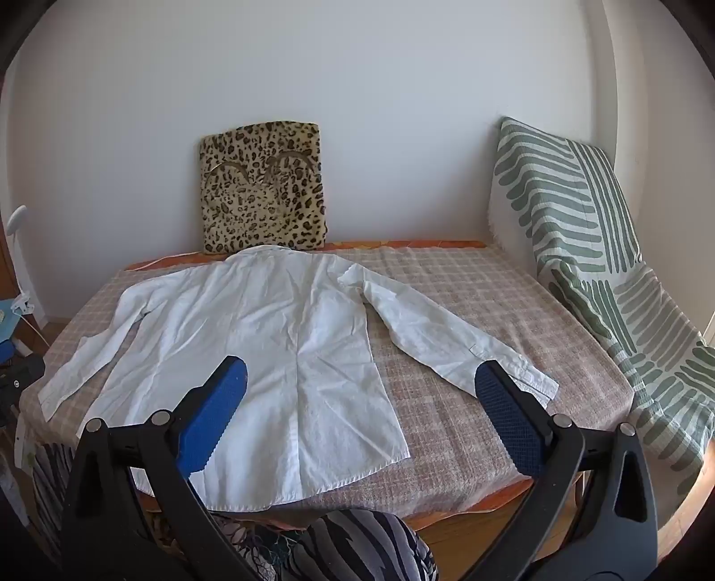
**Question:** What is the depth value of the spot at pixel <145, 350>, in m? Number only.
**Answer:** 0.356

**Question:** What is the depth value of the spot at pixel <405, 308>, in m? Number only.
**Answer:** 0.475

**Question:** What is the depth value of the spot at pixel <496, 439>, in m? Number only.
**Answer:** 0.270

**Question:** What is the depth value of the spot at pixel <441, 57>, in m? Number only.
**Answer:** 0.578

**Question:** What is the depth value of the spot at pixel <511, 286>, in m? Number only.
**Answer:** 0.566

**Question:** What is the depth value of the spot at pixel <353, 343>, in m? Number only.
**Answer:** 0.409

